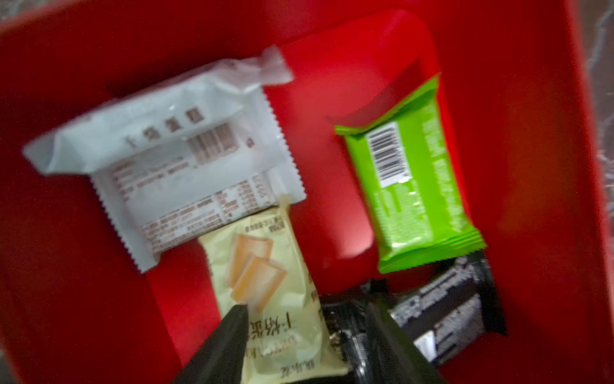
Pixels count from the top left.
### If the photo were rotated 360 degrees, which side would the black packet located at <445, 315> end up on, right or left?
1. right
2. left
1

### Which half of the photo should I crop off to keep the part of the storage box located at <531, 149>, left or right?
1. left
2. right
1

